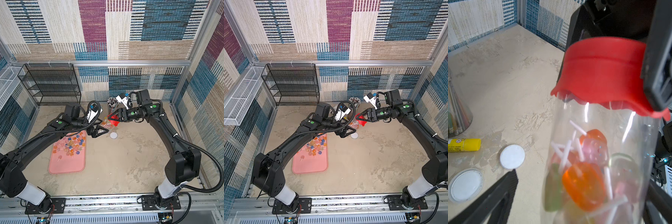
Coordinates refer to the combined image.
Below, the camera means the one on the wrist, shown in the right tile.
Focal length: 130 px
Looking down the gripper's axis, how far ahead of the tips is the yellow glue stick near (448,145) in inches?
Answer: The yellow glue stick near (448,145) is 5.3 in ahead.
In the left-right direction, how far is the yellow glue stick near (448,145) from the fingers in inches?
Answer: Estimate: 10.1 in left.
